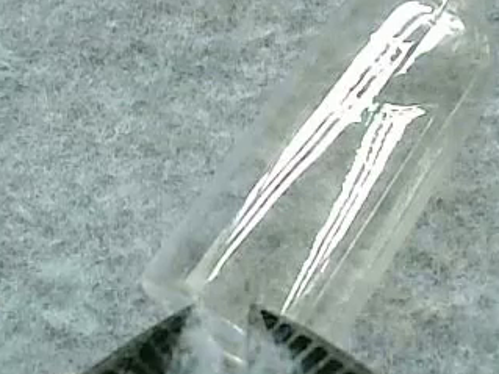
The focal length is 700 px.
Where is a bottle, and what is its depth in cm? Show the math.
Pixel: (296, 230)
Endpoints: (272, 93), (424, 203)
Apparent size = √((424 - 272)² + (203 - 93)²) = 188 px
Actual size ≈ 4.9 cm
Distance from the camera = focal length × actual size / apparent size = 700 × 4.9 / 188 = 18.2 cm
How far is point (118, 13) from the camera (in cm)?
20.2
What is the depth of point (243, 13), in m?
0.199
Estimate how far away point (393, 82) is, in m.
0.184
